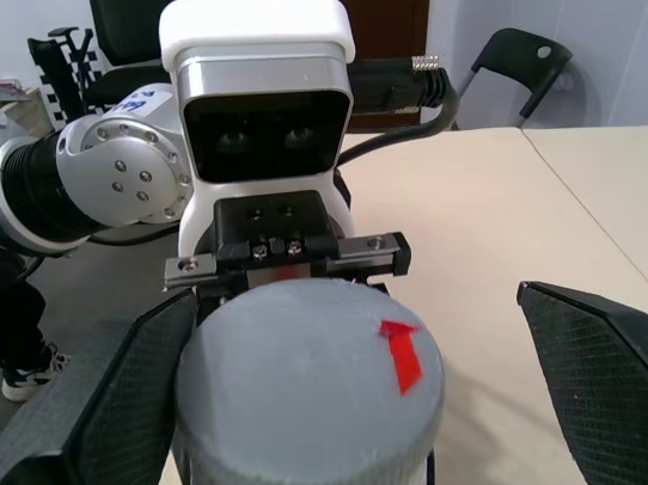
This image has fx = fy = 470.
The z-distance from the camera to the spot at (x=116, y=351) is 6.7 centimetres.
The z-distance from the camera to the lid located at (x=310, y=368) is 8.2 centimetres.
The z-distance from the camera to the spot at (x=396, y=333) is 8.7 centimetres.
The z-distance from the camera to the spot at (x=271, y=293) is 9.8 centimetres.
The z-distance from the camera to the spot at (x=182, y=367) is 8.7 centimetres.
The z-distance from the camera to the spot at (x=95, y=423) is 5.8 centimetres.
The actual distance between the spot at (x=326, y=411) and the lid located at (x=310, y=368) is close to 0.9 centimetres.
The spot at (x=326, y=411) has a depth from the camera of 7.6 centimetres.
